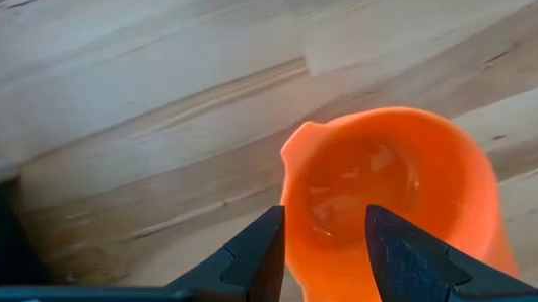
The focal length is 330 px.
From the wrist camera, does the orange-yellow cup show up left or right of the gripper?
Right.

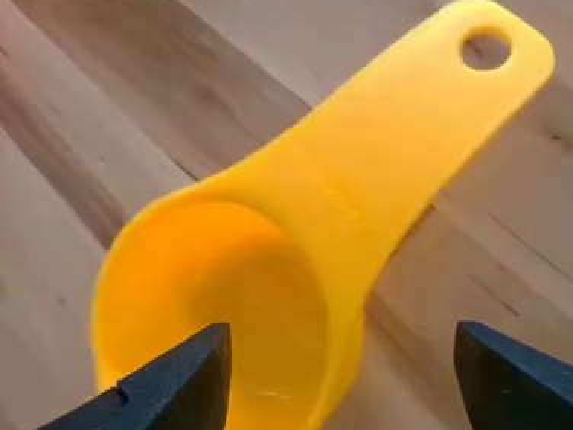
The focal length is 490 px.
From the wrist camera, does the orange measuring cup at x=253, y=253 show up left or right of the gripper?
Left.

